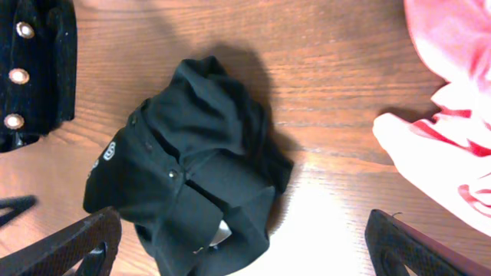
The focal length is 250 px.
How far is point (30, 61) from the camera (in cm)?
38.8
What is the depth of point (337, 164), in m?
0.25
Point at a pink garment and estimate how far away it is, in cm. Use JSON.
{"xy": [439, 150], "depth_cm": 19.5}
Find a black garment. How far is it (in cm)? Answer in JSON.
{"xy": [192, 171], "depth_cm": 25.3}
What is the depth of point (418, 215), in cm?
22.5
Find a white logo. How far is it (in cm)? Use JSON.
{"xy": [110, 152], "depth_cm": 29.4}
